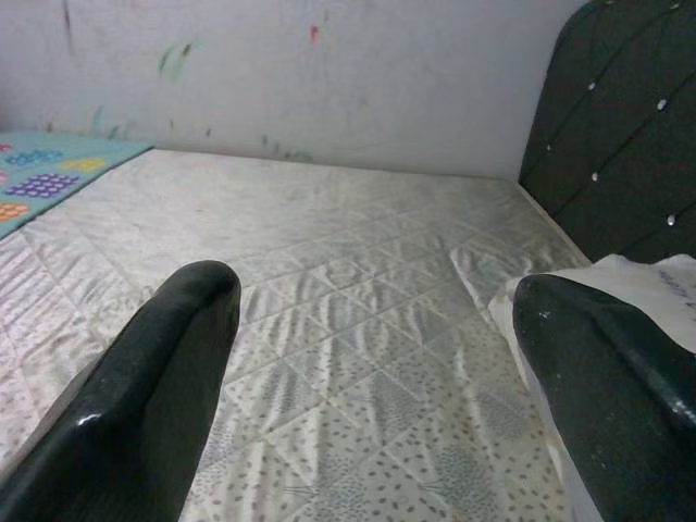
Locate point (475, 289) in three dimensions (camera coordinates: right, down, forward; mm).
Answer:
(226, 56, 838)

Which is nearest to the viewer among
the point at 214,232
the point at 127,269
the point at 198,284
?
the point at 198,284

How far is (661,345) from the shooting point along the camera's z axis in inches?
2.64

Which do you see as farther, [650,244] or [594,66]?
[594,66]

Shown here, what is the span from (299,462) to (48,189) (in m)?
0.938

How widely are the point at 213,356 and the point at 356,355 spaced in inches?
22.61

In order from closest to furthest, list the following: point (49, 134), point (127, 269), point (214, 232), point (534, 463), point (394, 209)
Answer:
point (534, 463) → point (127, 269) → point (214, 232) → point (394, 209) → point (49, 134)

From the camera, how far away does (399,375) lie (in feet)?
2.040

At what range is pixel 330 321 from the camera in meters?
0.709

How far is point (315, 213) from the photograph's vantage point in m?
1.060

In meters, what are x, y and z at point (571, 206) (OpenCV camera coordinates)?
(0.513, -0.129, 1.053)

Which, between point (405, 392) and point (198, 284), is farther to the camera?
point (405, 392)

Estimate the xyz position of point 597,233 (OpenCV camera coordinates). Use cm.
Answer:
(51.8, -5.8, 94.9)

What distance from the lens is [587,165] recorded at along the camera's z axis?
100.2 centimetres

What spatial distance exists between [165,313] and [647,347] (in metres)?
0.077

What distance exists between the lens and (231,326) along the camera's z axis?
9.6cm

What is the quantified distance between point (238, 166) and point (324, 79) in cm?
35.6

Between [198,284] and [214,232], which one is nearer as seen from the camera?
[198,284]

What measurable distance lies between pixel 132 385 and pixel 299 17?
134.6cm

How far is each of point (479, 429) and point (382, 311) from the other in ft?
0.833

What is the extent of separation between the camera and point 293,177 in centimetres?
124.8

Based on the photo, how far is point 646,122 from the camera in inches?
32.83

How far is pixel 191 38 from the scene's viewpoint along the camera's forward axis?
1245mm
